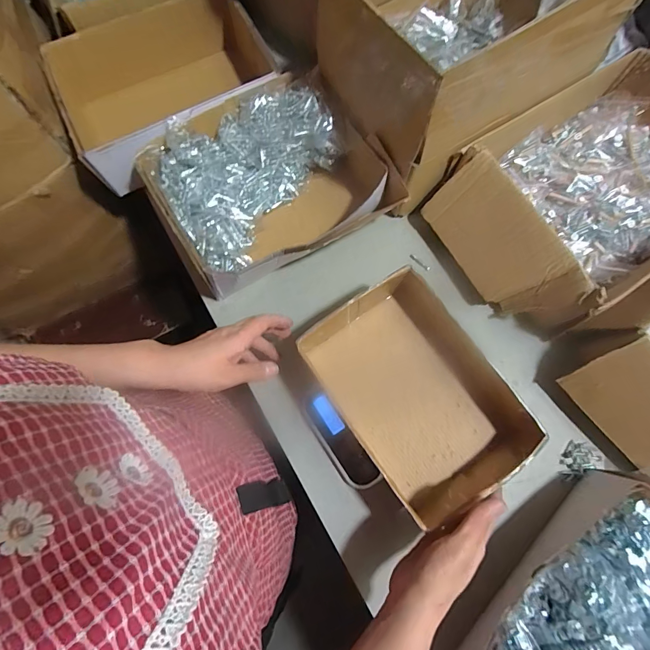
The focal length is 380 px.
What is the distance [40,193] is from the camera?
0.576 m

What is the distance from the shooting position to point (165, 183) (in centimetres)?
52.3

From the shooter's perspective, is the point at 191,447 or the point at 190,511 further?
the point at 191,447

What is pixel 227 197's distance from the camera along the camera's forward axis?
1.746 feet

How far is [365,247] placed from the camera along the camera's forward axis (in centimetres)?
57.6

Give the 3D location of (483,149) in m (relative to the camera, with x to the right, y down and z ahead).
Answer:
(0.199, -0.221, 0.477)

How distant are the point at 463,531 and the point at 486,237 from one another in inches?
14.10

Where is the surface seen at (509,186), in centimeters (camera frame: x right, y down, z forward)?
(23.1, -17.3, 47.3)

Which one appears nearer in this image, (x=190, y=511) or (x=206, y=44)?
(x=190, y=511)

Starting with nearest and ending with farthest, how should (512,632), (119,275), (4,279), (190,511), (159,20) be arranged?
1. (190,511)
2. (512,632)
3. (159,20)
4. (4,279)
5. (119,275)

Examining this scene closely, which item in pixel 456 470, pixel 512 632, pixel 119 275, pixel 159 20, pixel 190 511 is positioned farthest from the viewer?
pixel 119 275

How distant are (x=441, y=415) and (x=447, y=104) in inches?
14.16

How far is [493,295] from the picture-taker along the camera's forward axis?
51.4 cm

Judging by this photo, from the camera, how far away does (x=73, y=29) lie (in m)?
0.557

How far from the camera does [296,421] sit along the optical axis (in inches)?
20.52

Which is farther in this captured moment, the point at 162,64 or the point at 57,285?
the point at 57,285

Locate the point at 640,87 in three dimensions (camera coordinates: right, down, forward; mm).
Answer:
(445, -336, 534)

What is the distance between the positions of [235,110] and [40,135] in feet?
0.901

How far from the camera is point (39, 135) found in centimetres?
53.0

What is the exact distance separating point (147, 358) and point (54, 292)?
21.22 inches

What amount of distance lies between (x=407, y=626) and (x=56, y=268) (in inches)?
30.78

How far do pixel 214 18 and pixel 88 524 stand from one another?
72.8 centimetres

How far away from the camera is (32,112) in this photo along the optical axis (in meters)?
0.509
